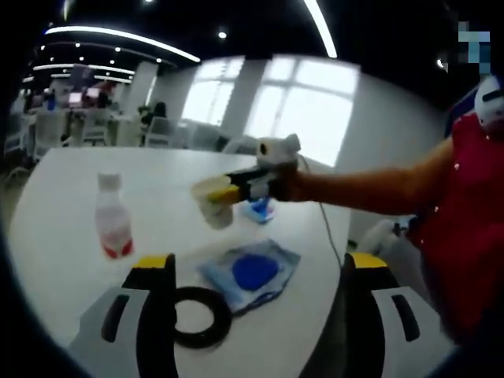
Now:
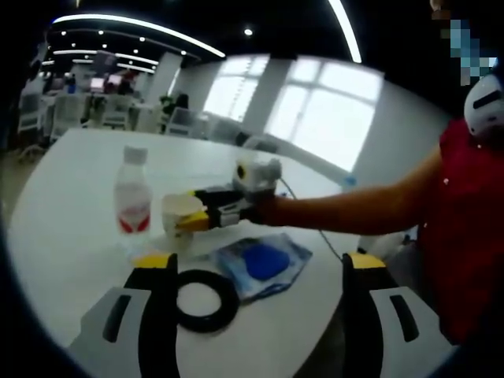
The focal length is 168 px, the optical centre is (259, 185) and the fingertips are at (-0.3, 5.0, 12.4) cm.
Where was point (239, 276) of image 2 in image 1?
[229, 288]
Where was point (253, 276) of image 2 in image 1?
[243, 287]
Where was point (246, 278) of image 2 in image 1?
[236, 290]
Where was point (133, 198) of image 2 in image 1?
[113, 224]
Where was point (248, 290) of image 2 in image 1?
[239, 302]
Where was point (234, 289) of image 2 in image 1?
[225, 302]
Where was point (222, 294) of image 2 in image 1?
[214, 309]
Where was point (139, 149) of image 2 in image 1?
[112, 175]
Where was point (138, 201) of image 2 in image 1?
[118, 227]
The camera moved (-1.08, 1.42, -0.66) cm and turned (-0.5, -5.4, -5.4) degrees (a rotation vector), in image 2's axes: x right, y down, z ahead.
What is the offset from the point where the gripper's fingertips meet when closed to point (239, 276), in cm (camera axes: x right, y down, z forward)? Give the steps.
Same point in image 1: (229, 288)
Lens distortion: too large to triangulate
Depth ≈ 24.5 cm
Right of the camera ≈ -3.2 cm
Down from the camera ≈ 14.9 cm
Offset = (right, down, depth) - fingertips = (-3.2, 14.9, 24.5) - (-0.3, 5.0, 12.4) = (-2.9, 9.9, 12.1) cm
Is that point where the fingertips would close? no
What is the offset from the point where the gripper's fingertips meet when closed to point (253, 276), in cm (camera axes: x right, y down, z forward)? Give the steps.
Same point in image 1: (243, 287)
Lens distortion: too large to triangulate
Depth ≈ 26.2 cm
Right of the camera ≈ -1.0 cm
Down from the camera ≈ 16.0 cm
Offset = (right, down, depth) - fingertips = (-1.0, 16.0, 26.2) - (-0.3, 5.0, 12.4) = (-0.7, 11.0, 13.8) cm
Is that point where the fingertips would close? no
